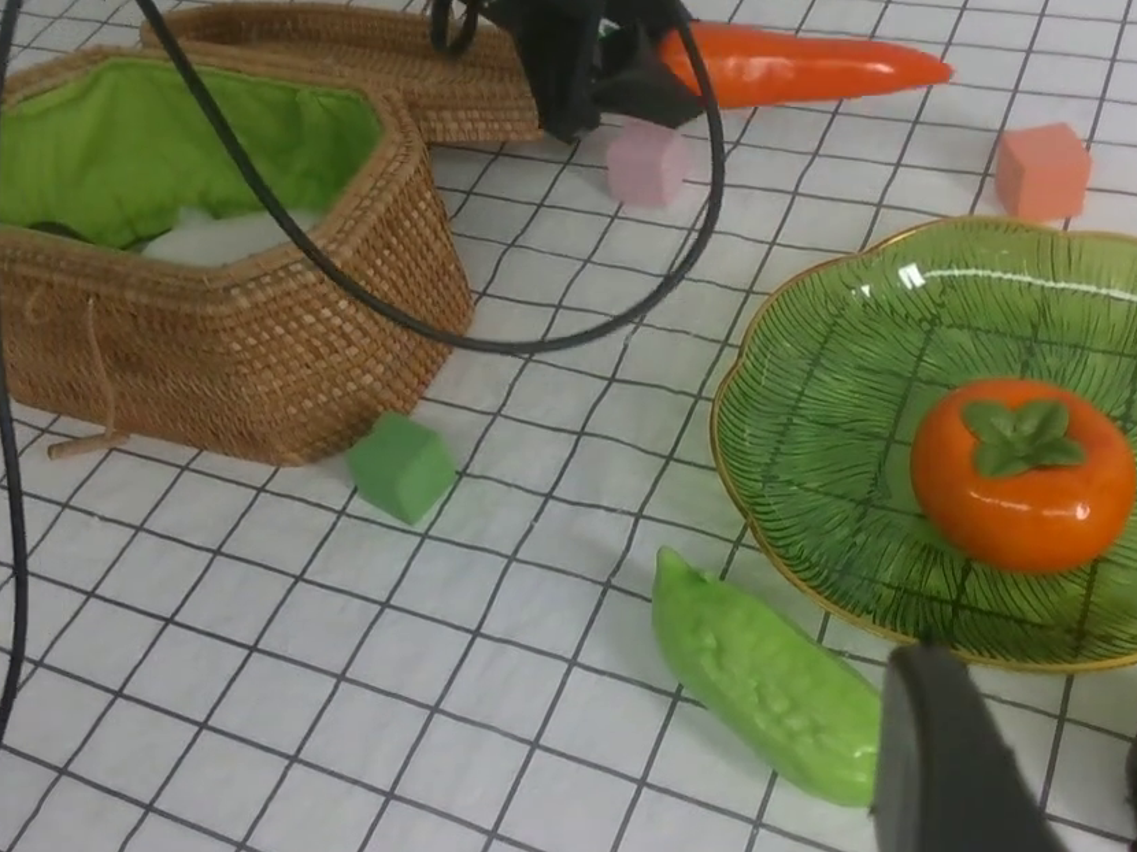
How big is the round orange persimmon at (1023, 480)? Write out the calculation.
Physical span ≈ 8.1 cm
Endpoints: (1023, 380), (1023, 571)
Span in the image = 571 - 380 = 191 px
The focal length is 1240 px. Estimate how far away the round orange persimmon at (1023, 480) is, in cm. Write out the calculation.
Depth = focal length × physical span / span in the image = 1240 × 8.1 / 191 = 52.6 cm
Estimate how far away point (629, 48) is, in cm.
54.0
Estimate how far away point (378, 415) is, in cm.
63.7
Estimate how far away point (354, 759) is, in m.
0.525
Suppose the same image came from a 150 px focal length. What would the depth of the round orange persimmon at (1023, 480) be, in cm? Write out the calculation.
Depth = focal length × physical span / span in the image = 150 × 8.1 / 191 = 6.4 cm
